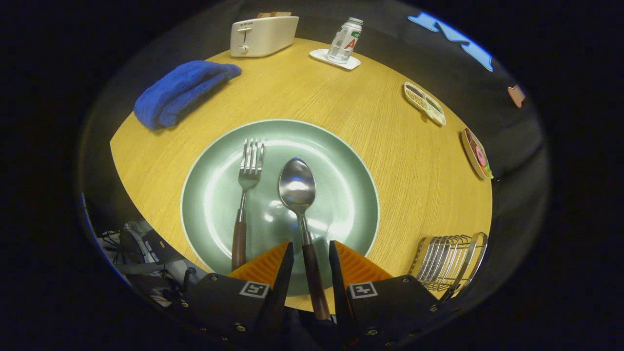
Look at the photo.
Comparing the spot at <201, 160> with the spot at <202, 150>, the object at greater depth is the spot at <202, 150>.
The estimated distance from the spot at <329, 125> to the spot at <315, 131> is 55 mm.
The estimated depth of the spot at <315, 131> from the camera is 177 mm.
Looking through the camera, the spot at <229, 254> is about 124 mm away.
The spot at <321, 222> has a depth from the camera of 162 mm.
